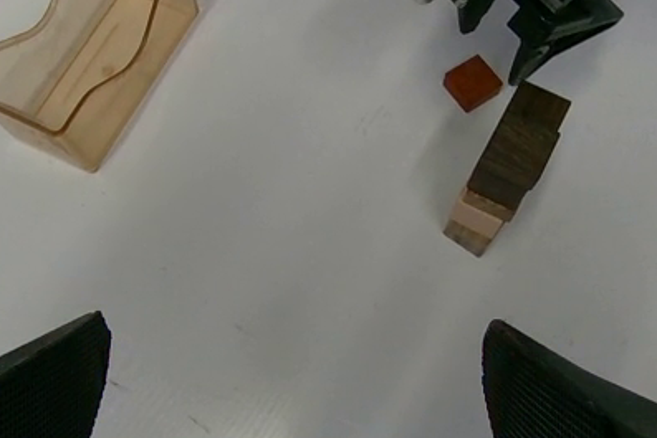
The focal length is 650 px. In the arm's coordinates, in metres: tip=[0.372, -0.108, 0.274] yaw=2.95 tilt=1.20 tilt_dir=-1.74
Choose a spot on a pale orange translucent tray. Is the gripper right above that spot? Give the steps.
Pale orange translucent tray: pixel (67, 81)
Going straight down, the gripper lands at: (334, 420)
Gap right in the image ≈ -0.198 m
Gap up in the image ≈ 0.243 m
Image right, in the arm's axes = (cos(yaw), sin(yaw)) = (cos(2.95), sin(2.95)) = (-0.982, 0.190)
Image up, in the arm's axes = (-sin(yaw), cos(yaw)) = (-0.190, -0.982)
Move = gap right × image right + gap up × image up = -0.198 × (-0.982, 0.190) + 0.243 × (-0.190, -0.982) = (0.148, -0.276) m
Target = tip + move = (0.372, -0.108) + (0.148, -0.276) = (0.520, -0.384) m
Length of the move = √(0.148² + (-0.276)²) = 0.313 m
Lined up (within 0.02 m)? 0.313 ≥ 0.02, so no
